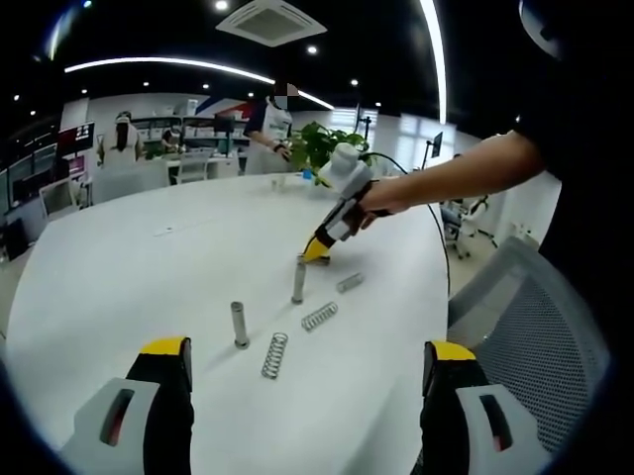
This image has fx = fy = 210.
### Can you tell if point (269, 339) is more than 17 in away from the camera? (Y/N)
N.

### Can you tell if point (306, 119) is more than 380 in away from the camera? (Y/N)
N.

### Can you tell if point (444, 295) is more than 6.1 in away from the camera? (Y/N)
Y.

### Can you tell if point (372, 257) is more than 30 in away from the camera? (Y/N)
N.

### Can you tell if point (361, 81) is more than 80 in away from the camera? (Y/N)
Y.

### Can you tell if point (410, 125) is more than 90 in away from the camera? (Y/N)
Y.

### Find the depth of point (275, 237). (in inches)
Around 18.0 in.

